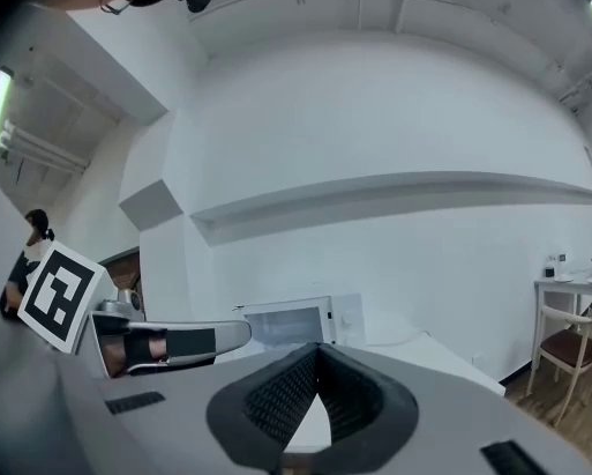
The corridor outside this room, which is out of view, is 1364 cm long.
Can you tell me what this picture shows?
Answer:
A wide-angle view from a gripper's camera shows a white-walled room with a white microwave on a white surface, a black-and-white square marker on the left, a person at the left edge, and a chair by a table on the right.
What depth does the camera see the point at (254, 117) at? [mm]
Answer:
878 mm or so.
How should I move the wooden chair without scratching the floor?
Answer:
Lift it, don't drag it.
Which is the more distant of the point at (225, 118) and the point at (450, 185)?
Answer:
The point at (225, 118) is the more distant one.
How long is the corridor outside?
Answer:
1364 cm
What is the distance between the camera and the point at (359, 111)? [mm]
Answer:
Maybe 773 mm.
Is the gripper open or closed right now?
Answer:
The gripper's dark fingers look nearly closed, with their tips close together.
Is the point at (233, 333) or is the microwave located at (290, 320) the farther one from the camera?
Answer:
The microwave located at (290, 320).
